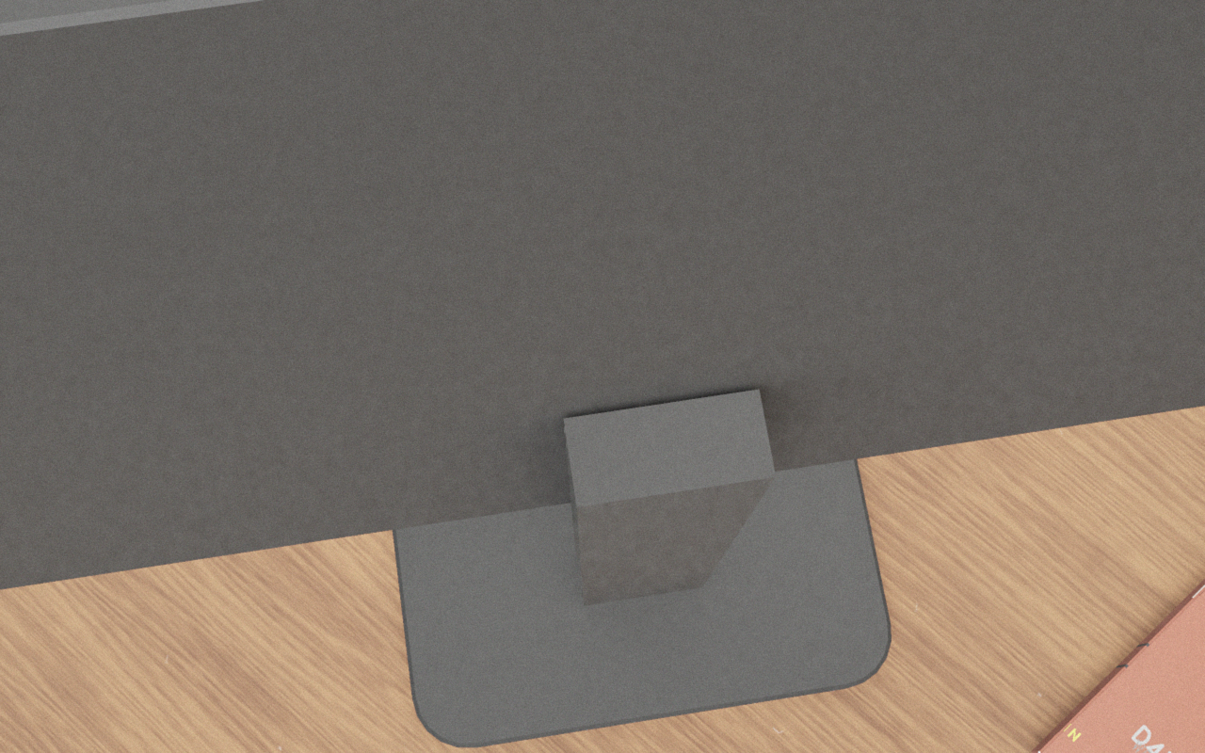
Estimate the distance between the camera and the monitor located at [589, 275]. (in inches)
11.0 inches
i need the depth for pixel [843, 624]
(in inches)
25.3 inches
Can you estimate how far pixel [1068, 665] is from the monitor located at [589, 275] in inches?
17.9 inches
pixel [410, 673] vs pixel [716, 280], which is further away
pixel [410, 673]
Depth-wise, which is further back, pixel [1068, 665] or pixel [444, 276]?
pixel [1068, 665]
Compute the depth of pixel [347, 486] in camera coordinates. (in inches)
17.3 inches
